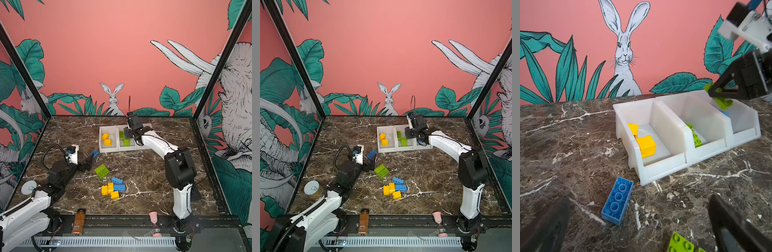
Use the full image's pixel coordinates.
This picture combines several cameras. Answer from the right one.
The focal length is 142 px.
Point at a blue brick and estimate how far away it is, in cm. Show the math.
Position in the image: (617, 200)
Endpoints: (608, 197), (627, 204)
Size in the image = sqrt((627 - 608)^2 + (204 - 197)^2) = 20 px
Actual size: about 3.4 cm
Distance = focal length * actual size / size in the image = 142 * 3.4 / 20 = 24.1 cm
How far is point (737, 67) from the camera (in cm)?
22.9
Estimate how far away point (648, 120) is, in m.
0.415
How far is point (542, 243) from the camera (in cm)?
7.2
